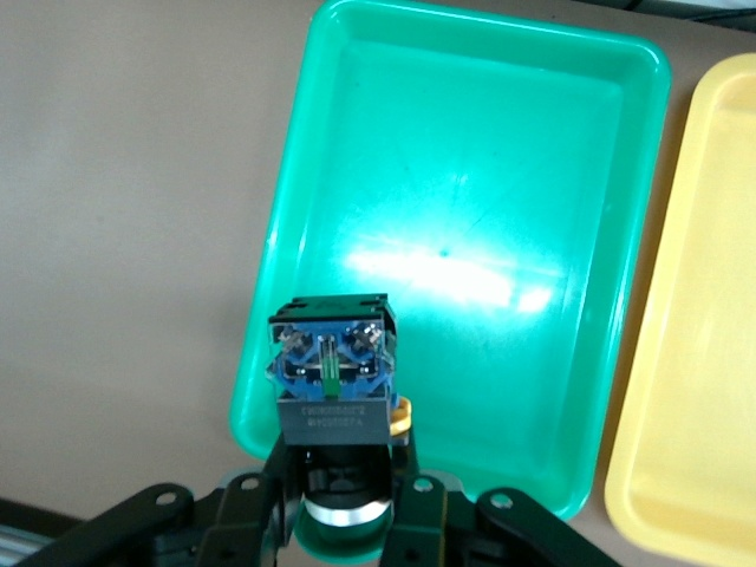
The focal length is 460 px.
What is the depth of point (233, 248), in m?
0.348
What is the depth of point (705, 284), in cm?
32.2
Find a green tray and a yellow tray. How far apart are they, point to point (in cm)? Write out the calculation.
Green tray: at (470, 152), depth: about 33.6 cm
Yellow tray: at (680, 483), depth: about 32.0 cm
Difference in the image plane: about 27.9 cm
Depth difference = 33.6 - 32.0 = 1.6 cm
Straight-line distance = sqrt(difference in the image plane^2 + depth difference^2) = sqrt(27.9^2 + 1.6^2) = 27.9 cm
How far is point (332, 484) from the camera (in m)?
0.131
